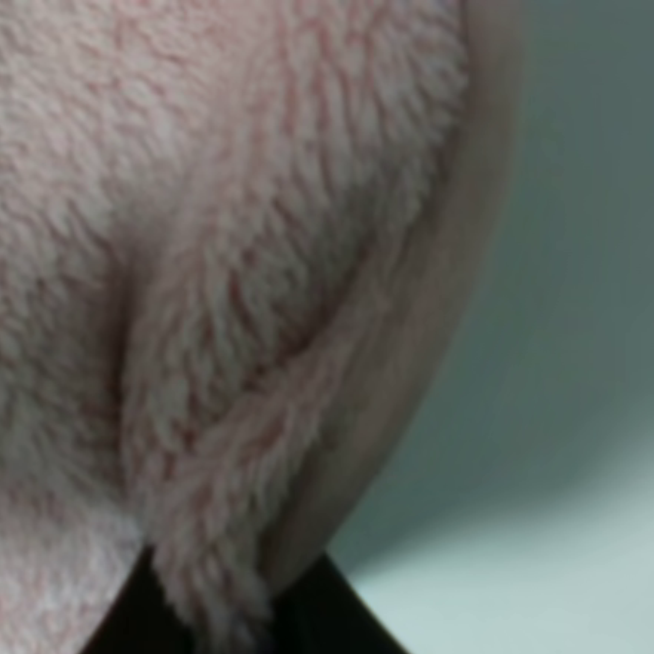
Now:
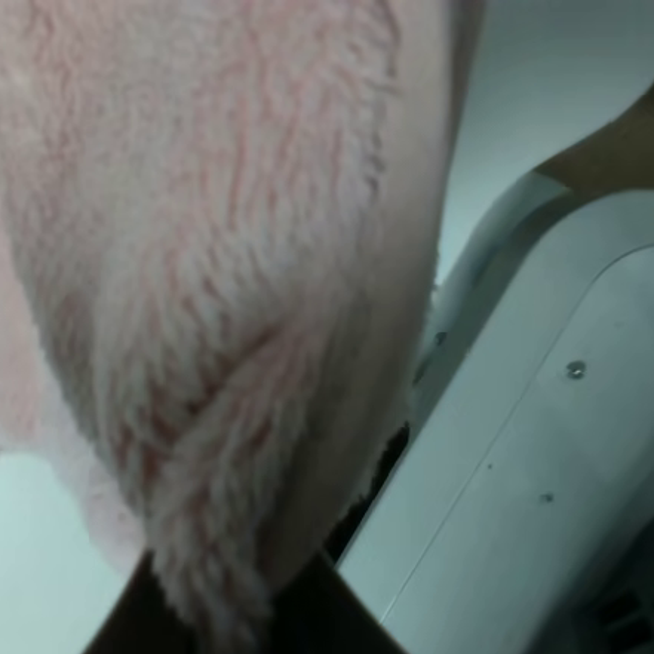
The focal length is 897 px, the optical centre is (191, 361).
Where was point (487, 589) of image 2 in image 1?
out of view
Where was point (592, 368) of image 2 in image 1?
out of view
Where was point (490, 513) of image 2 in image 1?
out of view
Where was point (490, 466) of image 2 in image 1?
out of view
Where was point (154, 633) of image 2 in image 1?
on the gripper
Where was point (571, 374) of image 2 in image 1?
out of view
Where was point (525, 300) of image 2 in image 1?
out of view
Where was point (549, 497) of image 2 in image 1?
out of view
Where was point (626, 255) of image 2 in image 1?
out of view
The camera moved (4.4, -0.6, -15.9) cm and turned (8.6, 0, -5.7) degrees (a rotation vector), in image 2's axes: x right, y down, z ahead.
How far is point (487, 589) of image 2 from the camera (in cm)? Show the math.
Same point in image 1: out of view, so can't triangulate
Estimated depth ≈ 45.8 cm
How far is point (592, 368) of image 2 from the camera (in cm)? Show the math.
Same point in image 1: out of view, so can't triangulate
Estimated depth ≈ 43.1 cm
